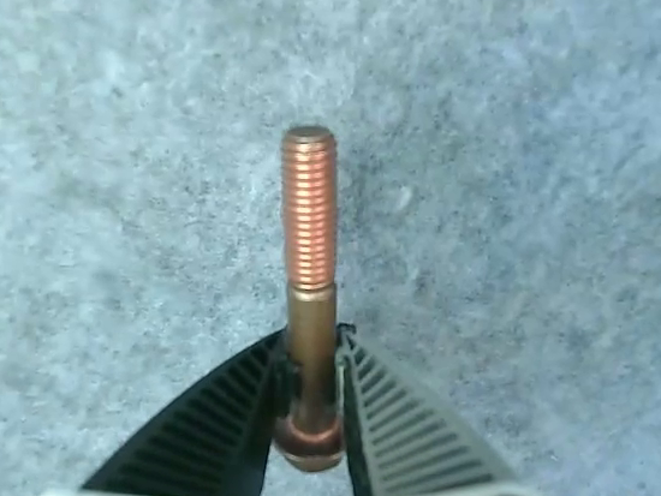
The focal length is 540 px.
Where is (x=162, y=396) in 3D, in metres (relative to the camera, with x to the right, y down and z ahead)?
(-0.050, 0.045, 0.161)

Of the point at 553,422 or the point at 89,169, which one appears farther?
the point at 553,422

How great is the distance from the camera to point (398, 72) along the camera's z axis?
0.118 m

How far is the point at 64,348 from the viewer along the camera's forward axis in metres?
0.150

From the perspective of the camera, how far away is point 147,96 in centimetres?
11.7

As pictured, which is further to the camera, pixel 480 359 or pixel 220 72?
pixel 480 359

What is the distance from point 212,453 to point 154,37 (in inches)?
3.22

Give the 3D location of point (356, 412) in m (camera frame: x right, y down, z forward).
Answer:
(0.005, 0.030, 0.099)

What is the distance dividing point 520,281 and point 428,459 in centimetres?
7.8

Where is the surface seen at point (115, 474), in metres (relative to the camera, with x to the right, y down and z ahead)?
(-0.032, 0.034, 0.081)

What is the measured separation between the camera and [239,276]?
0.466 feet

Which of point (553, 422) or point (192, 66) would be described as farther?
point (553, 422)

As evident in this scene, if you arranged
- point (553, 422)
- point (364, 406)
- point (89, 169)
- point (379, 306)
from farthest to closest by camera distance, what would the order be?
point (553, 422) → point (379, 306) → point (89, 169) → point (364, 406)

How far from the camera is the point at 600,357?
6.53 inches

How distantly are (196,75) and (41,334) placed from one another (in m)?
0.084

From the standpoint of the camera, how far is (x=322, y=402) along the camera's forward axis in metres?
0.117

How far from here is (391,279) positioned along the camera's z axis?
146 mm

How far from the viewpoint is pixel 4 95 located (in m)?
0.115

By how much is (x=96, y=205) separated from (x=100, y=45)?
3.7cm

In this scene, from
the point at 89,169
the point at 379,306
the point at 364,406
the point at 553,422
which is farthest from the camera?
the point at 553,422

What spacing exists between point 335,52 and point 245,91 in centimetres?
2.1

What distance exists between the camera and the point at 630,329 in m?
0.161
